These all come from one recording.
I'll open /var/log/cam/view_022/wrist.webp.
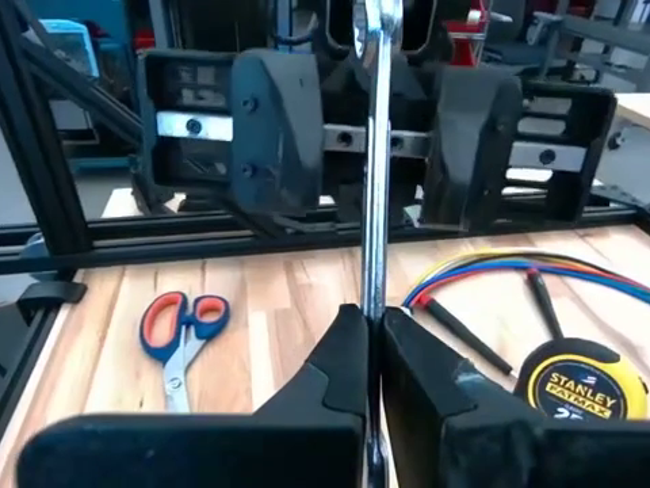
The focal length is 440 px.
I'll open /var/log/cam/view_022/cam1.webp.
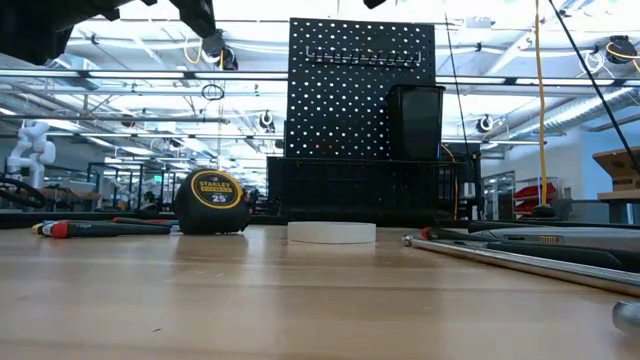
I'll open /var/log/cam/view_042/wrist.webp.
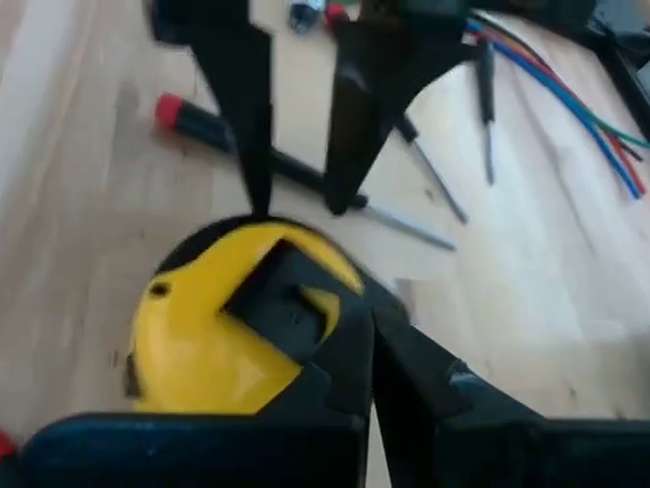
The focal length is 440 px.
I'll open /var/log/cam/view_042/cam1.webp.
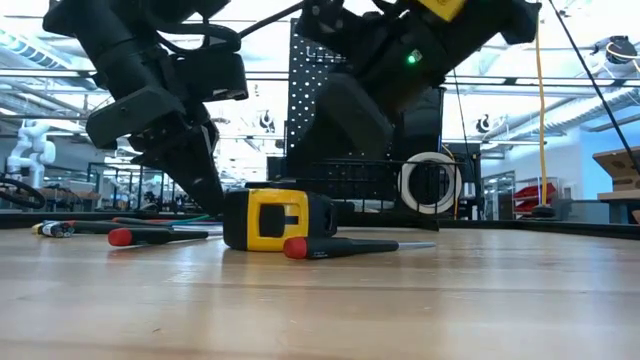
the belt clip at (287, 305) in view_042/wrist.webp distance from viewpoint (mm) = 125
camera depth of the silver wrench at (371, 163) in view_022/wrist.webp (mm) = 103
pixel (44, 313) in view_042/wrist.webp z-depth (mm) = 147
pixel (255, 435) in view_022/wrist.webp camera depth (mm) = 35
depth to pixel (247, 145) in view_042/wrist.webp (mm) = 142
